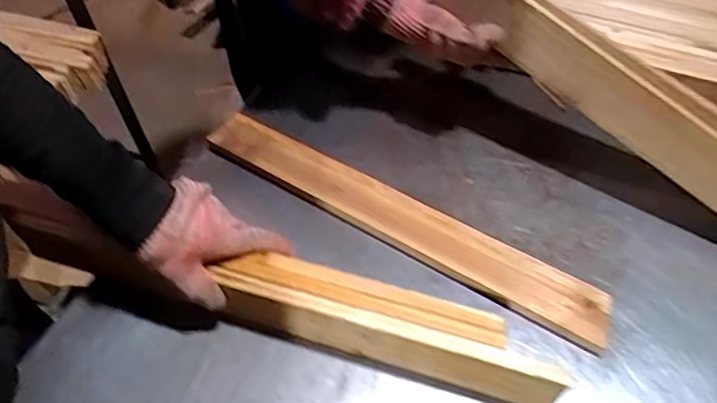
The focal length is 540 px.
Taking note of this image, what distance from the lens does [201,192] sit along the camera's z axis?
493 millimetres

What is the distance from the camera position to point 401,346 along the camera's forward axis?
18.37 inches

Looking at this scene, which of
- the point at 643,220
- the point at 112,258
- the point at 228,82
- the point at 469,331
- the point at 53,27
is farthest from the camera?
the point at 228,82

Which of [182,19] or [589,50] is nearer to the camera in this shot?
[589,50]

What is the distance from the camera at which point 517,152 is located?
2.155 ft

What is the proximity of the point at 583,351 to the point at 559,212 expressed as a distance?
159 mm

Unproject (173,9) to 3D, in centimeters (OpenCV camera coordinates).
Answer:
(-68.6, -71.4, 201.4)

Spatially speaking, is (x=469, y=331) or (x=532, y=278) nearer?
(x=469, y=331)

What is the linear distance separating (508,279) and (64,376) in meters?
0.42

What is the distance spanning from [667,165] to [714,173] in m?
0.04

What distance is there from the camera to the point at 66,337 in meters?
0.51

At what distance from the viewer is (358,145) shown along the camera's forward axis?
0.66 metres

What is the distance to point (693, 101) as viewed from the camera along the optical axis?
1.848 feet

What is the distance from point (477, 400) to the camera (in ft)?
1.59

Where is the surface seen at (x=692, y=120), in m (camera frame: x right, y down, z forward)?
(0.340, -0.083, 0.552)

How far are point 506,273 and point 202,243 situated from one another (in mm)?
292

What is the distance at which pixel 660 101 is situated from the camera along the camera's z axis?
554 mm

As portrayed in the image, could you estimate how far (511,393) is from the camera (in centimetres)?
46.4

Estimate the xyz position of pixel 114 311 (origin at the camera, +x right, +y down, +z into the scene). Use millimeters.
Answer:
(-237, 107, 527)

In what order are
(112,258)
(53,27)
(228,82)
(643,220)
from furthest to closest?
(228,82) > (53,27) > (643,220) > (112,258)

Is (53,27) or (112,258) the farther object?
(53,27)

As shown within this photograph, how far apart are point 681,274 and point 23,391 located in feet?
2.12

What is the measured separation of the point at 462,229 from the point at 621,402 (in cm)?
21.3
